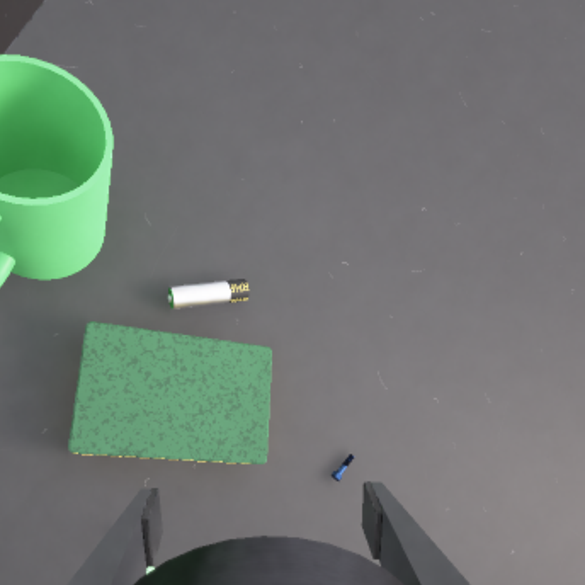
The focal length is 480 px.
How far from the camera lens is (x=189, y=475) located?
27.0 centimetres

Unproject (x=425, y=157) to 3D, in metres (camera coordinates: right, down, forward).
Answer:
(0.111, -0.111, 0.436)

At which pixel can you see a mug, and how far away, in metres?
(21, 153), 0.274 metres

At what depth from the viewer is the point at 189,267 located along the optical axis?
12.37 inches

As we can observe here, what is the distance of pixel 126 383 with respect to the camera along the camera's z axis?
0.250 metres

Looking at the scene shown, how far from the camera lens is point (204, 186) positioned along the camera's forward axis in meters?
0.339

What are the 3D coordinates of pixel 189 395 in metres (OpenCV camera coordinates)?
(-0.059, 0.059, 0.262)

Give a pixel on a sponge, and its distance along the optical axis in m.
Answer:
(170, 397), 0.257 m

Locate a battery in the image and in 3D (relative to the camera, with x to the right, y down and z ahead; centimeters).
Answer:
(208, 293), at (-5.4, 0.2, 29.8)

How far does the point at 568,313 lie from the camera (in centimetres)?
44.7

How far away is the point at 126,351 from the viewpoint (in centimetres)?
25.6

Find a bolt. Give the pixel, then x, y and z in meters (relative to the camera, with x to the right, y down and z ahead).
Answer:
(342, 468), at (0.032, 0.117, 0.305)

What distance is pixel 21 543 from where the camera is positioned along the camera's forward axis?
8.84 inches

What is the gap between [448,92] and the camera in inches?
18.64
